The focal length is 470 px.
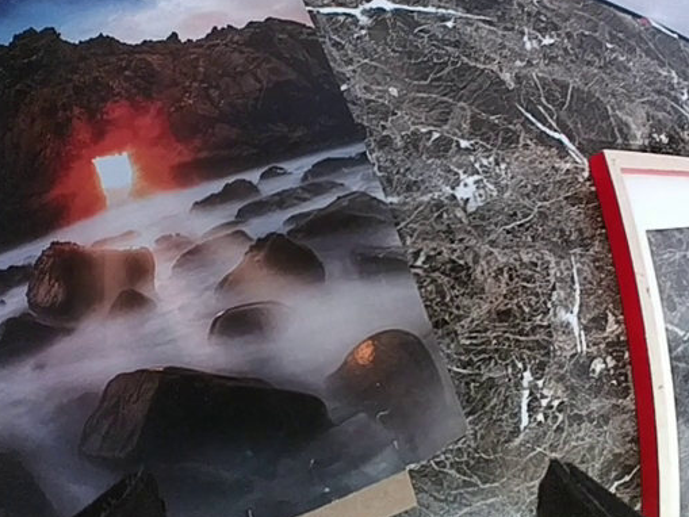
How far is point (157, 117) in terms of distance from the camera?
25.6 centimetres

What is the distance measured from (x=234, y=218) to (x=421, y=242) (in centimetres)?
11.3

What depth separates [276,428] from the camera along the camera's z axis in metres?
0.233

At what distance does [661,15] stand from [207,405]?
0.658 metres

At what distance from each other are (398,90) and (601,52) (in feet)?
0.821

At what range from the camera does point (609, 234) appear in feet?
1.064

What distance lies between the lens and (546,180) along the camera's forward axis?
321 millimetres

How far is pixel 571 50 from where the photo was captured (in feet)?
1.214

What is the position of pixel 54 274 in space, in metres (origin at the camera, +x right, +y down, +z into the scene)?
(-0.159, 0.009, 0.221)

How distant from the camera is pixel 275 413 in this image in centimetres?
23.5

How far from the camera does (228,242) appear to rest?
9.83 inches

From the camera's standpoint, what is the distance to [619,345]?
30.6cm

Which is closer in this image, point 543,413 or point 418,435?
point 418,435

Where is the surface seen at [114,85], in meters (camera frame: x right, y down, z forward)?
(-0.144, -0.108, 0.253)

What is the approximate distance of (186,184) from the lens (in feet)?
0.824

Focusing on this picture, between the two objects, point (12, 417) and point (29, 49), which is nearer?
point (12, 417)

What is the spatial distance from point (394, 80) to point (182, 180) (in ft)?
0.526

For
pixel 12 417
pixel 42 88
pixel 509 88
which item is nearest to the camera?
pixel 12 417

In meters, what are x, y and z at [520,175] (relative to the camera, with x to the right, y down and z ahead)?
(0.127, -0.060, 0.315)

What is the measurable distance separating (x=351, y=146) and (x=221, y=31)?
0.398 ft

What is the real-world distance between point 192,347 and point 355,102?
18.4 cm

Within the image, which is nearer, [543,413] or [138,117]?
[138,117]

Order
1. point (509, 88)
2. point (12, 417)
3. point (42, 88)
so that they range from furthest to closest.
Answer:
point (509, 88), point (42, 88), point (12, 417)
